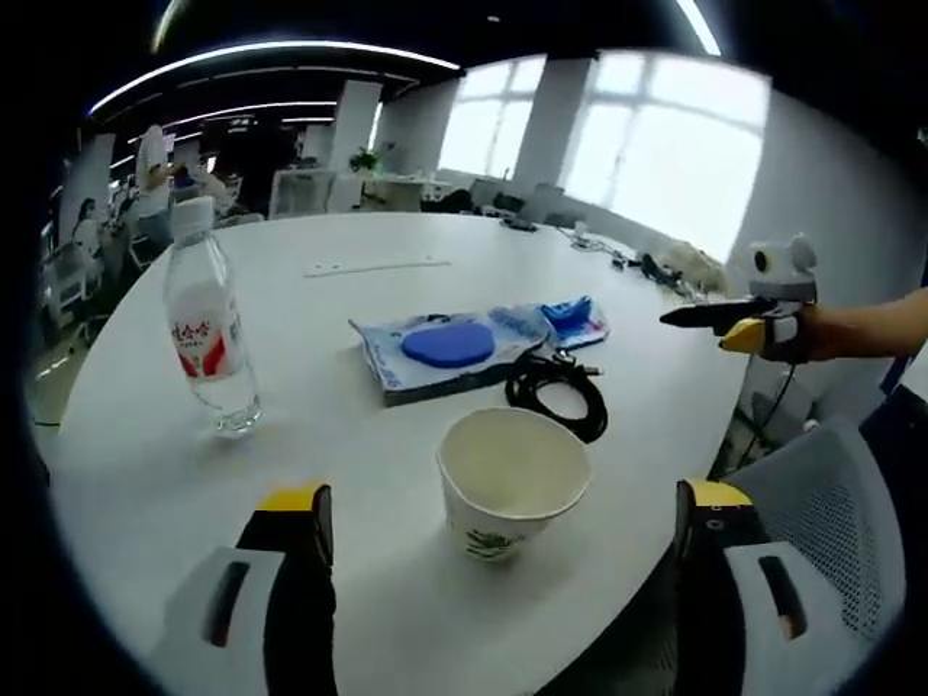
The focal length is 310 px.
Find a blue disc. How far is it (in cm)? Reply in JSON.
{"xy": [453, 344], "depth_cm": 33.4}
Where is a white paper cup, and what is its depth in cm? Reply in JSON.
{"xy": [514, 467], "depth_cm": 17.8}
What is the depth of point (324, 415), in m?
0.226
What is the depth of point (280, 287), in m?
0.386
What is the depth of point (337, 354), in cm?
29.4
